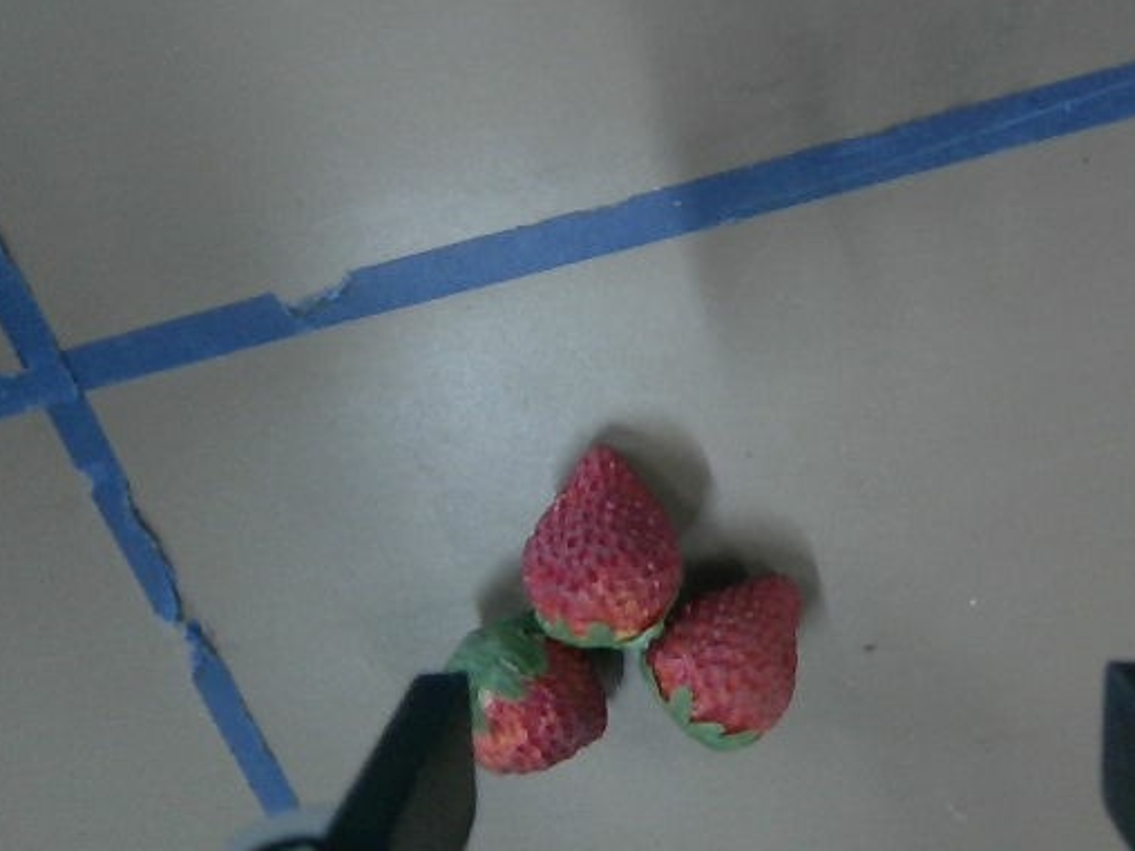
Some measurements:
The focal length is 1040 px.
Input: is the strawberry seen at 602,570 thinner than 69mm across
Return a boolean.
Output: true
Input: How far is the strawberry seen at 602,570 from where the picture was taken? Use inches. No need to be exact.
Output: approx. 8in
